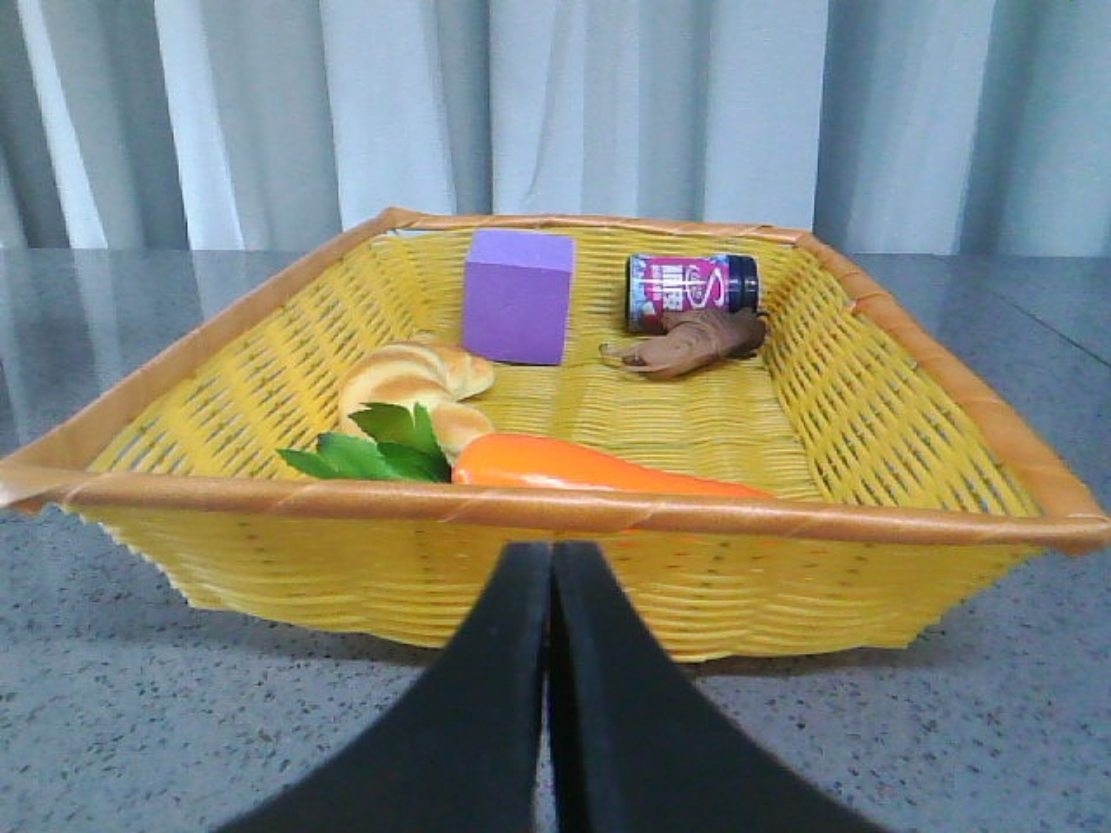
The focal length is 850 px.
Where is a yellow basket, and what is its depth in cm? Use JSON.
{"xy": [915, 486], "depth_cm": 29.6}
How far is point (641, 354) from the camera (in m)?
0.463
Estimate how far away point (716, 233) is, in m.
0.560
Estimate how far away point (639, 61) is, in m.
0.689
